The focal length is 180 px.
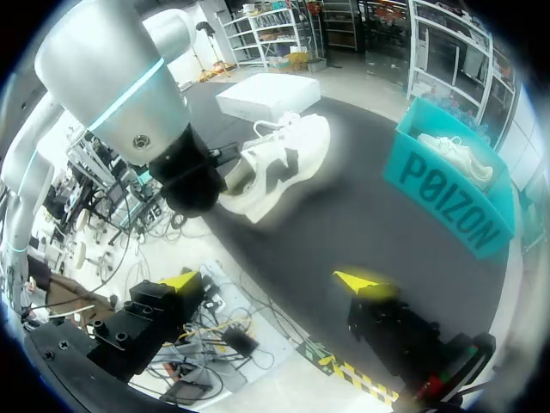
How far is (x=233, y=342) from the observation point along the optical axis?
2.668 feet

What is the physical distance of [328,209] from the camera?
1.334 ft

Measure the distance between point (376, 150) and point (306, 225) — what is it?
0.330m

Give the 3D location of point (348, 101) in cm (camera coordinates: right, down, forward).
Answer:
(102.4, -137.6, 188.7)

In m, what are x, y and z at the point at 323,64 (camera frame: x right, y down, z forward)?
(1.051, -2.789, 2.564)

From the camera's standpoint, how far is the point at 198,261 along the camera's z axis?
4.143ft

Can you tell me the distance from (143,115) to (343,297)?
404 mm

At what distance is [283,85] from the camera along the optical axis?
60.5 centimetres

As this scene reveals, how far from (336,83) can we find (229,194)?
9.658 ft

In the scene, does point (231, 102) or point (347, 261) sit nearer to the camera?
point (347, 261)

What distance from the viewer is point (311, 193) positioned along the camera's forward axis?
0.440 meters

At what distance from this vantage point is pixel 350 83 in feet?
7.107

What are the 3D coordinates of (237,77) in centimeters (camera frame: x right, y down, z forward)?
(-71.6, -298.9, 329.3)

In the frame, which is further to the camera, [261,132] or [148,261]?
[148,261]

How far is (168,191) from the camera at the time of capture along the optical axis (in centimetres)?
20.5

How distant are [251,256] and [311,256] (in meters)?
0.133

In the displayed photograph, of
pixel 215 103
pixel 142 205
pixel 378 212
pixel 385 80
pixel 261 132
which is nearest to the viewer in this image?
pixel 378 212

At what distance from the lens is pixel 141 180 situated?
183.5cm

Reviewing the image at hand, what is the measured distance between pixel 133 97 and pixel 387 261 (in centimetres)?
45.9

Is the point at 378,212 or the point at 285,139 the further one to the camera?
the point at 378,212

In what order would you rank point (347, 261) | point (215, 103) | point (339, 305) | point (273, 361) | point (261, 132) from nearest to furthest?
point (339, 305)
point (347, 261)
point (261, 132)
point (273, 361)
point (215, 103)

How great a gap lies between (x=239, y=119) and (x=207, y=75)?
14.740 feet

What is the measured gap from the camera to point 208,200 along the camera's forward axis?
0.206 metres
